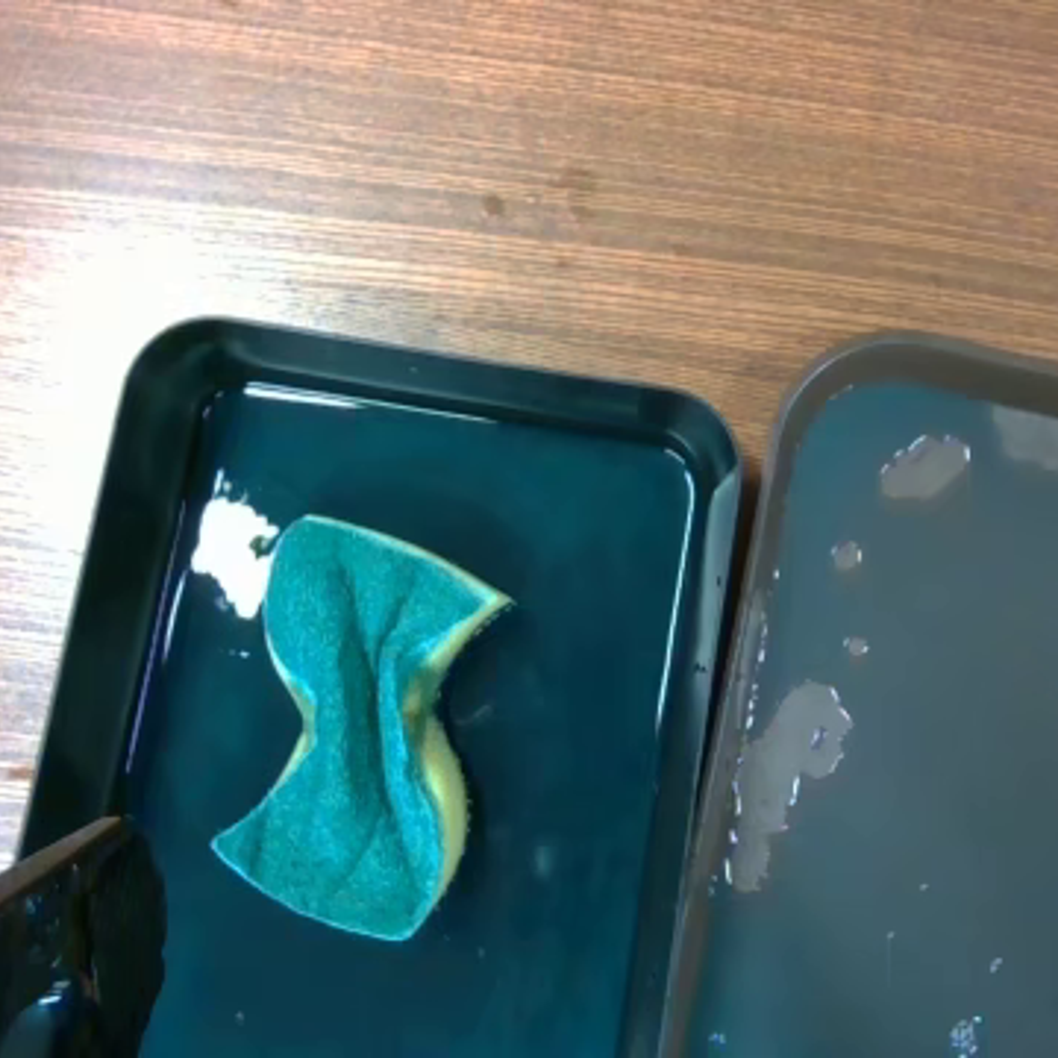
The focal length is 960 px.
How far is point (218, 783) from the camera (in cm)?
30.5
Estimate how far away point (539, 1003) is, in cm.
30.1
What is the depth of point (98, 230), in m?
0.332
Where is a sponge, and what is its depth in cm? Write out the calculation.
Location: (348, 841)
Edge pixels: (322, 920), (400, 543)
Span in pixels = sqrt((400 - 322)**2 + (920 - 543)**2) = 385 px
True span ~ 11.2 cm
Distance from the camera = focal length * true span / span in pixels = 960 * 11.2 / 385 = 27.9 cm
